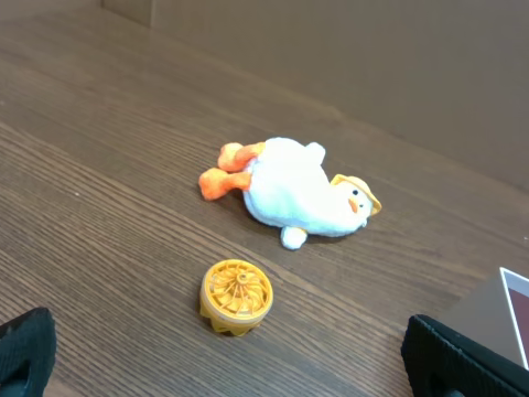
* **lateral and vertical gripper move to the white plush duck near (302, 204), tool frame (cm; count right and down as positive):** [6.1, 6.8]
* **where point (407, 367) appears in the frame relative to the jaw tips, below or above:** below
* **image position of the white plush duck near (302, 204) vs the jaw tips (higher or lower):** higher
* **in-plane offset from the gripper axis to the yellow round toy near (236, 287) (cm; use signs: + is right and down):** [0.4, 9.3]
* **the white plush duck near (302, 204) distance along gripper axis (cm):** 20.6
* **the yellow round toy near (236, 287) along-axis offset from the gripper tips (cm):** 12.7
